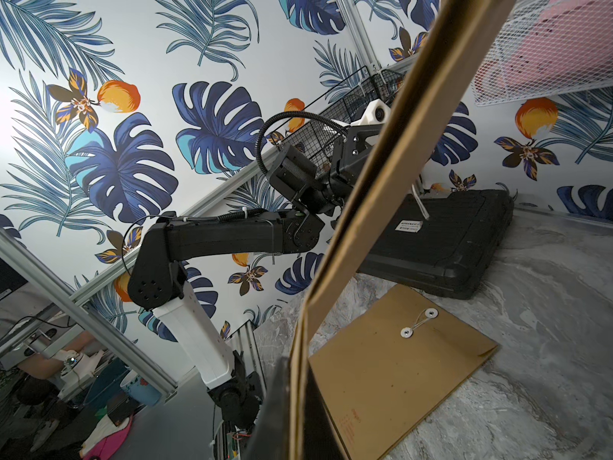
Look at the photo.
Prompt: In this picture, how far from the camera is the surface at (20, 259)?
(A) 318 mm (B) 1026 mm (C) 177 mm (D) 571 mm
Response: (D)

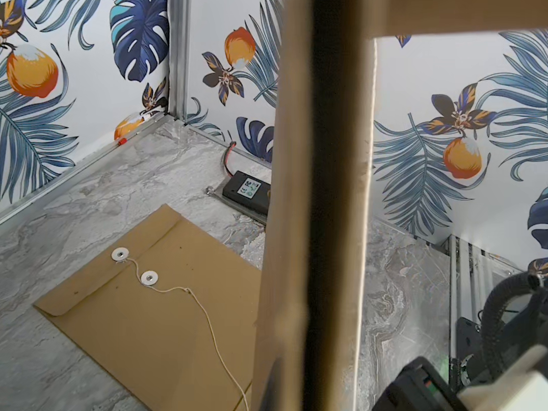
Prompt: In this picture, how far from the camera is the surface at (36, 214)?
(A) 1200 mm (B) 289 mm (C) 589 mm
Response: (C)

